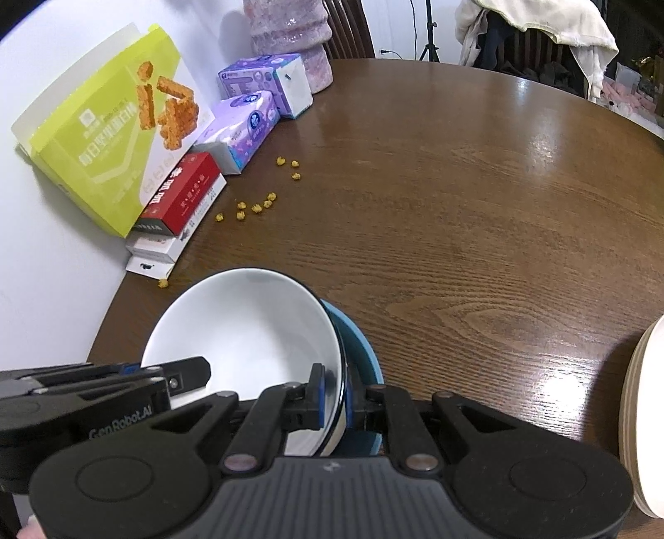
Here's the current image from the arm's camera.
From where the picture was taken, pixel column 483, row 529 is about 3.5 centimetres away.
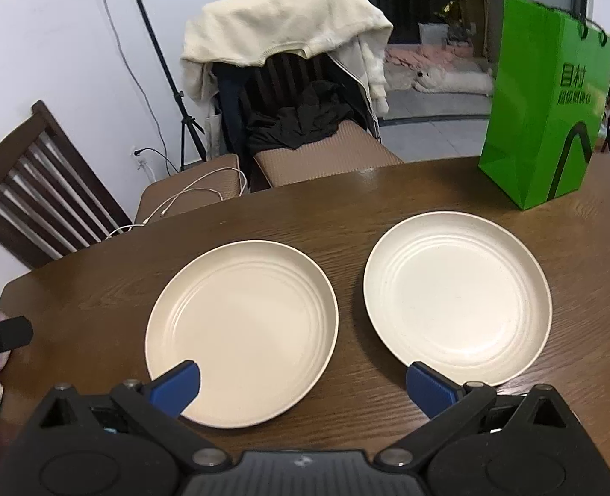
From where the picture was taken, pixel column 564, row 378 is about 22.1 centimetres away.
